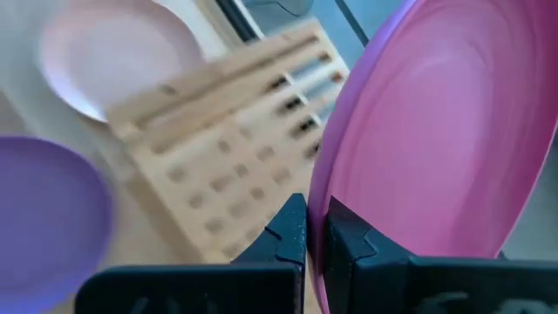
Operator: Which has the larger depth value, the shelf at [227, 131] or the spot at [162, 68]? Answer in a sentence.
Robot: Ranking the shelf at [227, 131] and the spot at [162, 68] by depth, the farther comes out as the spot at [162, 68].
Operator: What's the z-distance of the spot at [232, 188] from the camera in cm? Answer in a sentence.
Robot: From where the picture was taken, the spot at [232, 188] is about 25.5 cm away.
Operator: In terms of distance from the camera, does the spot at [188, 32] exceed the spot at [373, 241]? (Y/N)
Robot: Y.
Operator: What is the direct line distance between the shelf at [227, 131] and the spot at [188, 32] in cm? Answer in a sentence.
Robot: The real-world distance between the shelf at [227, 131] and the spot at [188, 32] is approximately 26.2 cm.
Operator: what is distance of the spot at [474, 146] to the camera
(Unit: cm) Answer in a sentence.
Robot: Looking through the camera, the spot at [474, 146] is about 15.4 cm away.
Operator: Report the depth value at the spot at [99, 226]. (Unit: cm) Answer in a sentence.
Robot: From the viewpoint of this photo, the spot at [99, 226] is 33.7 cm away.
Operator: Is the spot at [44, 15] nearer than 16 cm to the camera or not? (Y/N)
Robot: N.
